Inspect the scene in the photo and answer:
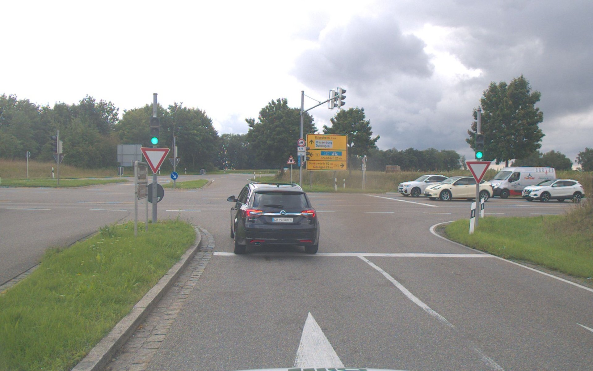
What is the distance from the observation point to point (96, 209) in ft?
67.8

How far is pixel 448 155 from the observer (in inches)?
674

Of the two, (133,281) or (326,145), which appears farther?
(326,145)

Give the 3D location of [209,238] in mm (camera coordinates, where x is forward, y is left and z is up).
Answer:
(13019, 2388, -1399)

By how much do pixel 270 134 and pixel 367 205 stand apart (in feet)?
144

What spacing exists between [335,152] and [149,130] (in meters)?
41.9

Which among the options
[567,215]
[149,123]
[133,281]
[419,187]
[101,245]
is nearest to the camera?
[133,281]

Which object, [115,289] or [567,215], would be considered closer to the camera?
[115,289]

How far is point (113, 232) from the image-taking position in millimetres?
11177

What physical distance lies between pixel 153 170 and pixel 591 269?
11507 mm

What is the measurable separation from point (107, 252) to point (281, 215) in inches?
125

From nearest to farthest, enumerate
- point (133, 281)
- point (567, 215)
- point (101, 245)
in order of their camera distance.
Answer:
1. point (133, 281)
2. point (101, 245)
3. point (567, 215)

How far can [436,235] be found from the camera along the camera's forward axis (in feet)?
49.9

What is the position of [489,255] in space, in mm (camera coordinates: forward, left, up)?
(11160, -4212, -1558)

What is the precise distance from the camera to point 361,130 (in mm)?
56657

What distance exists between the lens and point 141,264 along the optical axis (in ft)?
25.5

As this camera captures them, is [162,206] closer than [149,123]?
Yes

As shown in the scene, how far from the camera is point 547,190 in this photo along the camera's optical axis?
35252 millimetres

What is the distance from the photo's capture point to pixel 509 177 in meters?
39.1

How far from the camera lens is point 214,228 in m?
15.6

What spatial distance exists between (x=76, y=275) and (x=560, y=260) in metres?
8.73

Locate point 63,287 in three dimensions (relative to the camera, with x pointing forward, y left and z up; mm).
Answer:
(6246, 2985, -1256)

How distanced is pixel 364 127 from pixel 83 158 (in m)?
35.1
